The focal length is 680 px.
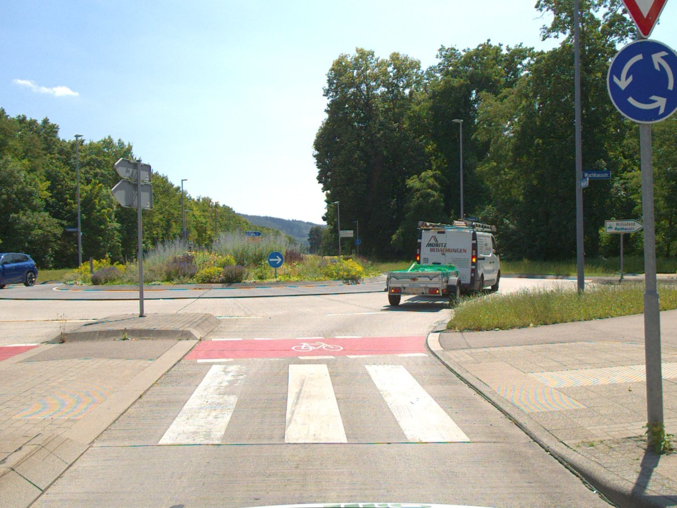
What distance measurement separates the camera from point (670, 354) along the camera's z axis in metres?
8.73

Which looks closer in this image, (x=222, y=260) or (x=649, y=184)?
(x=222, y=260)

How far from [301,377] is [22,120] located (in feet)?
248

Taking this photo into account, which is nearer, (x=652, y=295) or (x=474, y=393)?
(x=474, y=393)

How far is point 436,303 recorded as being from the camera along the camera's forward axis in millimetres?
18078

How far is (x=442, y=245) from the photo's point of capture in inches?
782

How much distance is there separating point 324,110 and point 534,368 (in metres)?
66.2

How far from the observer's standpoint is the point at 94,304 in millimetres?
19243

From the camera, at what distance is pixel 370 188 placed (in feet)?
259

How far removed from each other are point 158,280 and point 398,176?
163 ft

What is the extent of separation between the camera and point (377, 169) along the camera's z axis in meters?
73.0

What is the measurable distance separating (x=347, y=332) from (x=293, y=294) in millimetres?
8412

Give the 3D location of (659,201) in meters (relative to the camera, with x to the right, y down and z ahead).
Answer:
(22.75, -3.53, 48.32)

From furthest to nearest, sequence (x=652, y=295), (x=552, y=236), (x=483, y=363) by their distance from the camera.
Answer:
(x=552, y=236) → (x=652, y=295) → (x=483, y=363)

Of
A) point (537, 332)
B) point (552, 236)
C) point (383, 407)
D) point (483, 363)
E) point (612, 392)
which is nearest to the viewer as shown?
point (383, 407)

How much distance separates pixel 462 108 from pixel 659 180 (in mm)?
24964

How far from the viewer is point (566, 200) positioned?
47500mm

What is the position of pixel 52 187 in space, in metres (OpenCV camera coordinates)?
(-29.00, -6.43, 69.38)

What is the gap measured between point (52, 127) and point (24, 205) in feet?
55.9

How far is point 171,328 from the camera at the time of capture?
11.7m

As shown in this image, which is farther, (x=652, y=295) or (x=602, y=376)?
(x=652, y=295)

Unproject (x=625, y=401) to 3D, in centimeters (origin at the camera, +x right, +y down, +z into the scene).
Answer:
(270, 132, 643)

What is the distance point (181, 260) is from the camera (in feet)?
86.5
